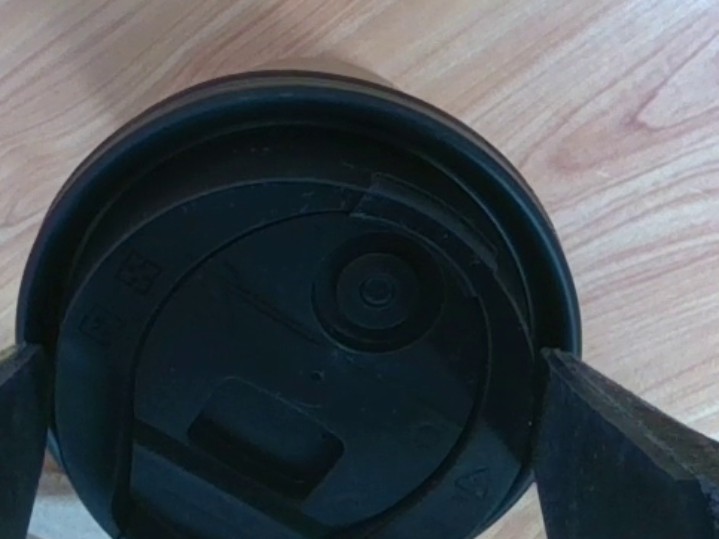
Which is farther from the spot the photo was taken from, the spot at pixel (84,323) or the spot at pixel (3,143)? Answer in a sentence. Looking at the spot at pixel (84,323) and the spot at pixel (3,143), the one further back is the spot at pixel (3,143).
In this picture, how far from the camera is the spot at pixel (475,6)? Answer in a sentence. The camera is separated from the spot at pixel (475,6) by 8.7 in.
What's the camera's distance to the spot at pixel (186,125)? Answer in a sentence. From the lens, the spot at pixel (186,125) is about 5.4 in away.
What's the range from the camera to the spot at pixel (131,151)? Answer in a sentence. The camera sees the spot at pixel (131,151) at a depth of 5.5 in.
